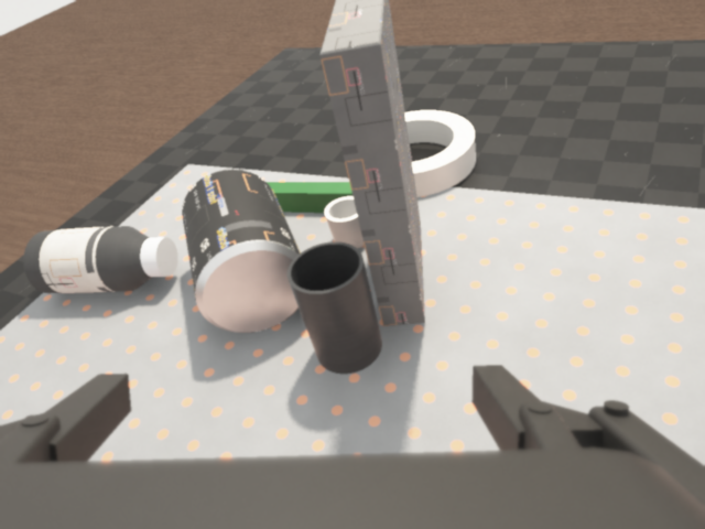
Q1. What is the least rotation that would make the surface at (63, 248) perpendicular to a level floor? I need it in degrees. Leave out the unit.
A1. 63

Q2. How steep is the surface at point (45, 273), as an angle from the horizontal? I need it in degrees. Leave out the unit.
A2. 71

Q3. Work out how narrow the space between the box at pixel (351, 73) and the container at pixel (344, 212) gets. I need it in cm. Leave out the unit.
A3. 1.1

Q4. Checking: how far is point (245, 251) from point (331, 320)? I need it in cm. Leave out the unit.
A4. 7.1

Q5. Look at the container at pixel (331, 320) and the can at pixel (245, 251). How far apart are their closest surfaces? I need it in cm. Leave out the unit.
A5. 1.9

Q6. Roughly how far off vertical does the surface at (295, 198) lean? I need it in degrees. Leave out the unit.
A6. 2

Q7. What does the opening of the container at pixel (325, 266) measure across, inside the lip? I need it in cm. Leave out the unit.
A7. 4.0

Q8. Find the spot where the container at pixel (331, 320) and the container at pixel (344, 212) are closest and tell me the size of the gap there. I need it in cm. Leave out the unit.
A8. 7.5

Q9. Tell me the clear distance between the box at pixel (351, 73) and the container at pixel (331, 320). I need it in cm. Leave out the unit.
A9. 0.4

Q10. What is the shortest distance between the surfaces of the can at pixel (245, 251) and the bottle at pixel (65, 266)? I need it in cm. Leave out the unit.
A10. 1.4

